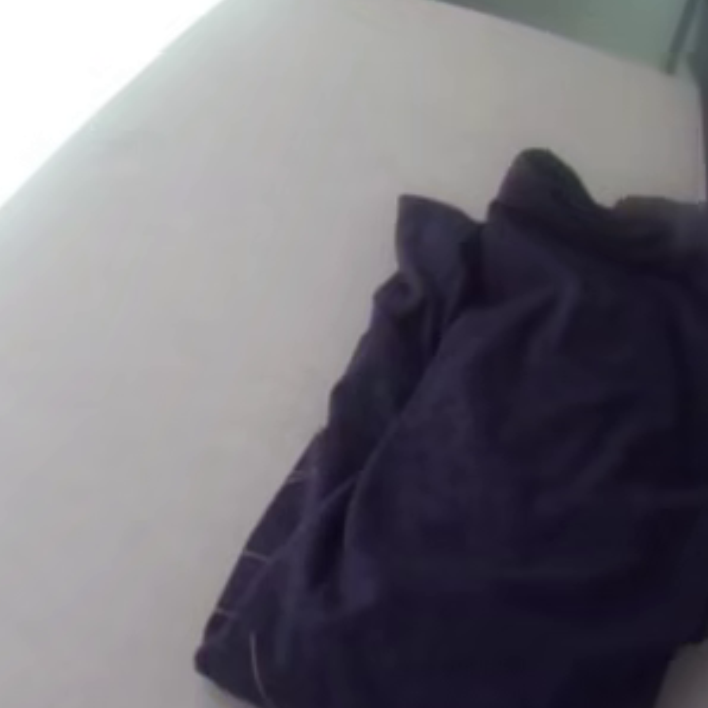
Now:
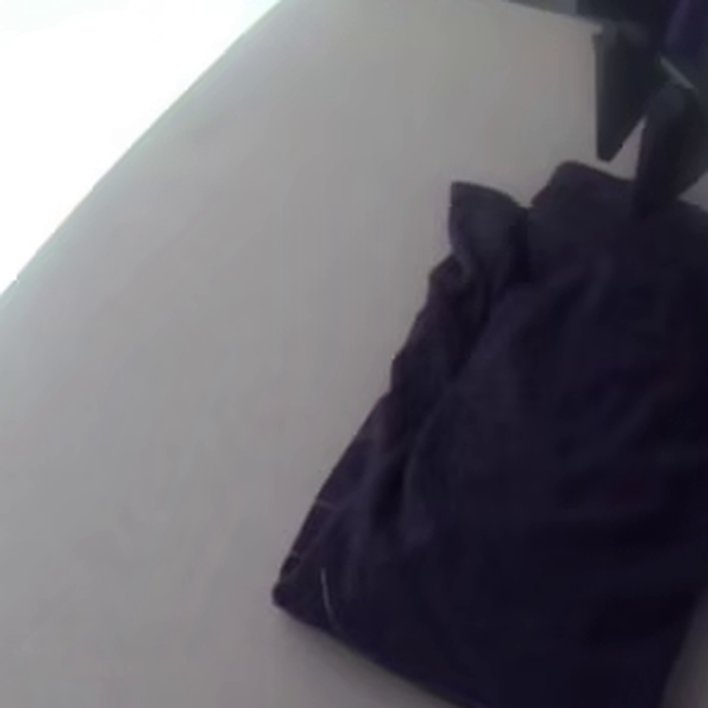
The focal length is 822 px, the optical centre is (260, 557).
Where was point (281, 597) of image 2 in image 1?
[206, 663]
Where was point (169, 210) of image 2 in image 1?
[90, 222]
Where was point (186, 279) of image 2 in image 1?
[105, 298]
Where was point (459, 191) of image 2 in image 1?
[407, 204]
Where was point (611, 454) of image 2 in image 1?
[579, 500]
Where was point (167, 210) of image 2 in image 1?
[87, 222]
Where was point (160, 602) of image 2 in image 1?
[69, 666]
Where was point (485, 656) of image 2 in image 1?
out of view
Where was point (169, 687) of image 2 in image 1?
out of view
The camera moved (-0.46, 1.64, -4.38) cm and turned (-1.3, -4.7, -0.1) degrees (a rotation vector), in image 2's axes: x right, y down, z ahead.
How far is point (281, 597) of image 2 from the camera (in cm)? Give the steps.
In image 1: (206, 663)
Lens distortion: small
Corrected for the turn = (206, 663) rotated by (1.3, 4.7, 0.1) degrees = (273, 644)
Disparity in y = 644 - 597 = 47 px
Pixels from centre = 644 - 557 = 87 px
Depth = (focal length * move down - pixels from centre * move ahead) / disparity = (822 * 1.64 - 87 * (-4.38)) / 47 = (1348.08 - (-381.06)) / 47 = 1729.14 / 47 = 36.8 cm
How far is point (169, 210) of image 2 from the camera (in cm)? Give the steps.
In image 1: (90, 222)
Lens distortion: too large to triangulate
Estimated depth ≈ 49.3 cm
